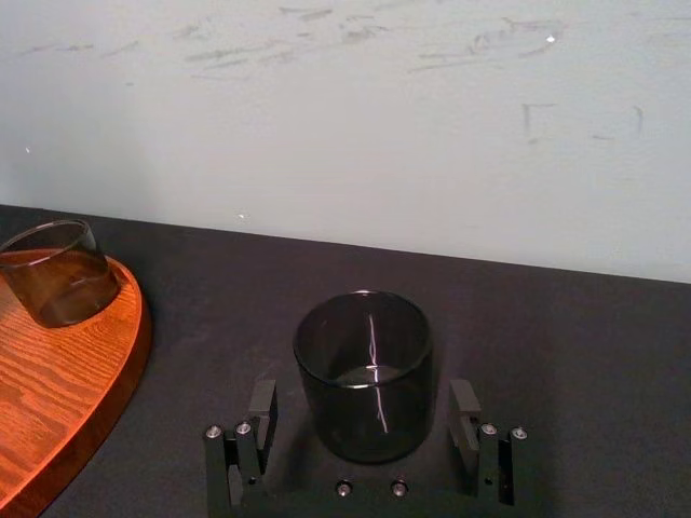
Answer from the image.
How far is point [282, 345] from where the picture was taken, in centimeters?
29.1 cm
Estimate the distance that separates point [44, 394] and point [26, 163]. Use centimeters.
38.7 cm
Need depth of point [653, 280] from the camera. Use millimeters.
303 mm
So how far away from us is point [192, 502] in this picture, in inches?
8.0 in
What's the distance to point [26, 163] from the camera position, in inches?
20.7 in
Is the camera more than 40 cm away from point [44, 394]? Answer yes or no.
no
